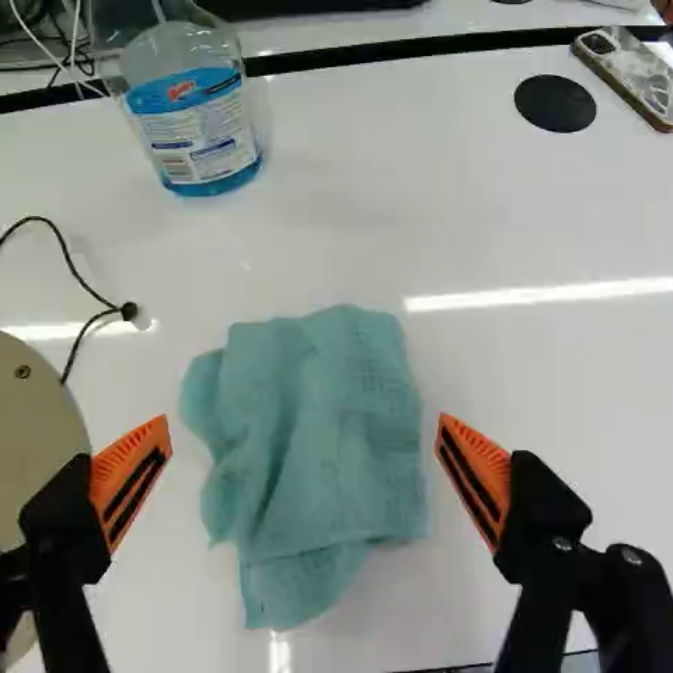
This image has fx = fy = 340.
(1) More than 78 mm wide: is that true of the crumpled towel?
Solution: Yep.
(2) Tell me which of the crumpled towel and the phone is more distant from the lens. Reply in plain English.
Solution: My answer is the phone.
